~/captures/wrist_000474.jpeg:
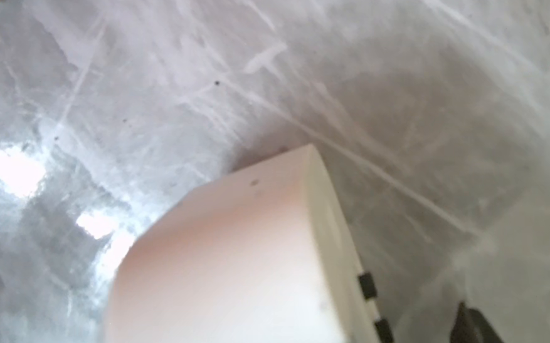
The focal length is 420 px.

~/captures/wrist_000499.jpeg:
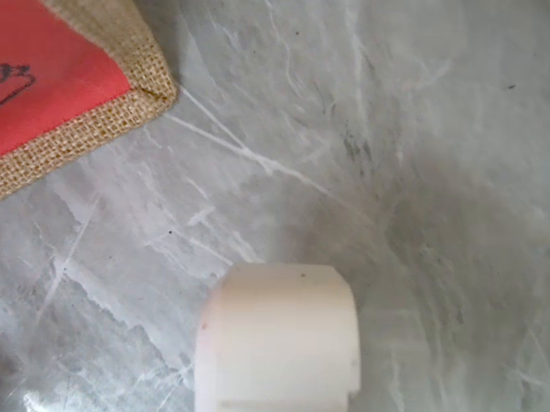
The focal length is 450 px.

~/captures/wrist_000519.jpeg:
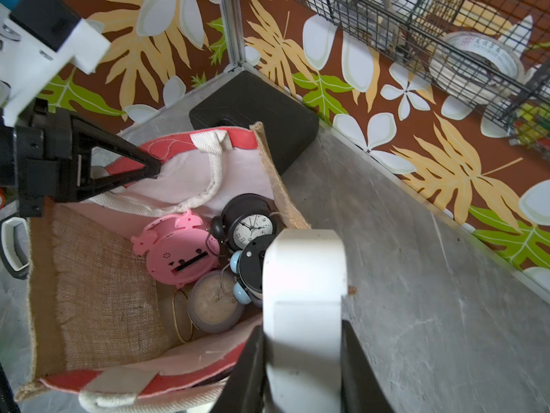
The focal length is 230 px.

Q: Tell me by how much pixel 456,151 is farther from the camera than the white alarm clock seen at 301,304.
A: 32.3cm
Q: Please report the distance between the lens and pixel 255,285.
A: 32.3cm
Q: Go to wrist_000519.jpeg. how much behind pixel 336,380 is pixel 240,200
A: 30.7cm
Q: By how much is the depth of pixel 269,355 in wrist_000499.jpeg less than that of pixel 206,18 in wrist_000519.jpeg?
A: 51.7cm
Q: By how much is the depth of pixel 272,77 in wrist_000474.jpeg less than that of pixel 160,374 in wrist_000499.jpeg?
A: 6.4cm
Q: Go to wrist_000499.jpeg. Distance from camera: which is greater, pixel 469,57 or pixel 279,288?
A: Pixel 469,57
